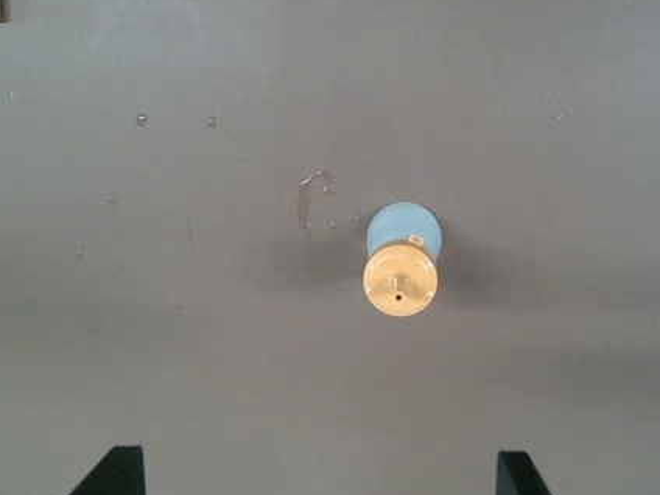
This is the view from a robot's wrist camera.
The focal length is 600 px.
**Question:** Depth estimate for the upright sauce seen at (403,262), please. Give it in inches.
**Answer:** Roughly 16.6 in.

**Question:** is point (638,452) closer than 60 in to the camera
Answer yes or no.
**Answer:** Yes.

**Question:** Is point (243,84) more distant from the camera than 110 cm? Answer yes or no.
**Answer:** No.

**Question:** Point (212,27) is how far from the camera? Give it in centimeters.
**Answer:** Roughly 56.2 cm.

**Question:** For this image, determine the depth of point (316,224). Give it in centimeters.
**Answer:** Roughly 58.9 cm.

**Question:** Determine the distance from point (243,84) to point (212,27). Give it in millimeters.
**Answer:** Roughly 59 mm.

